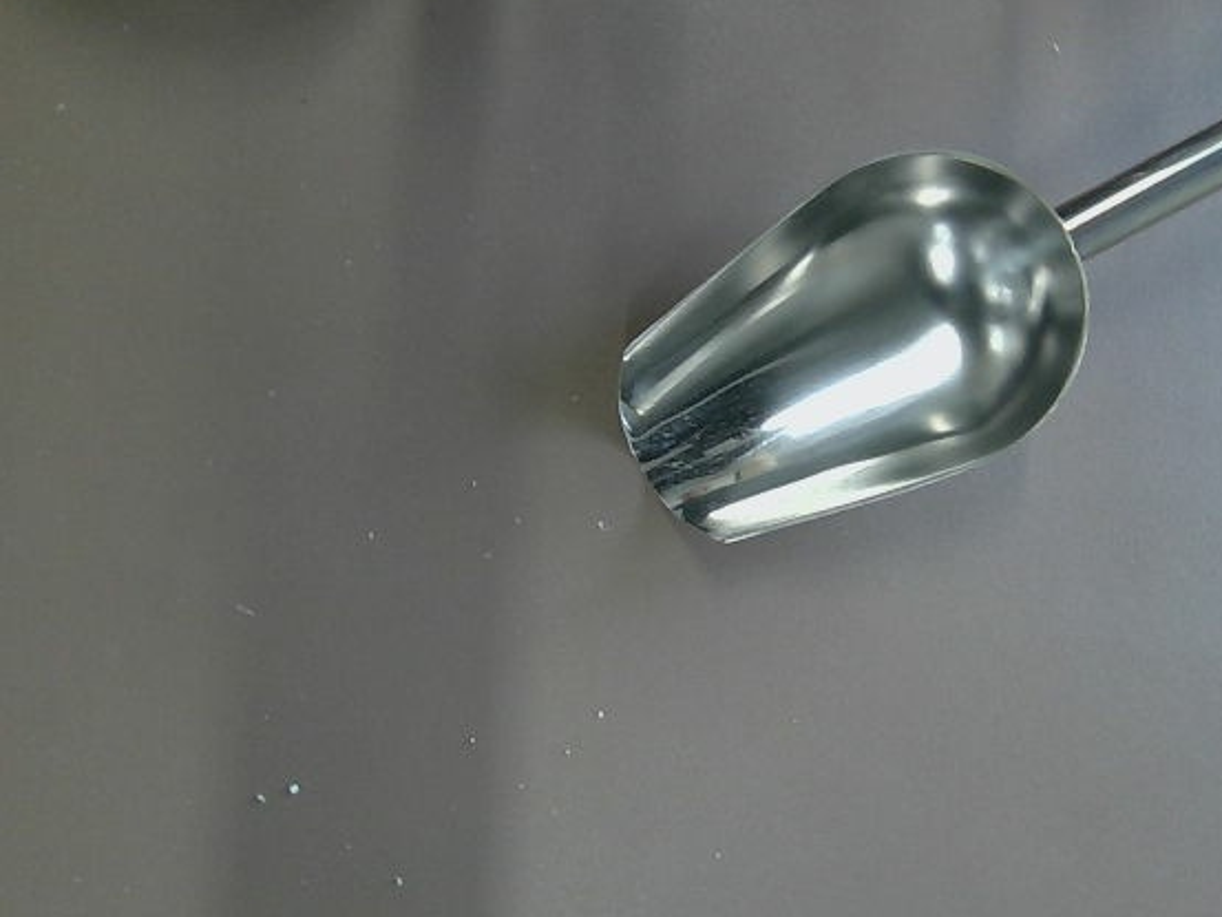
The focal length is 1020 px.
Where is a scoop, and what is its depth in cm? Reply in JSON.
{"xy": [860, 343], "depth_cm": 32.6}
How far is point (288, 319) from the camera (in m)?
0.337
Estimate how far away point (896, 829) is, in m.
0.347
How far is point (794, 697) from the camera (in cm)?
34.5
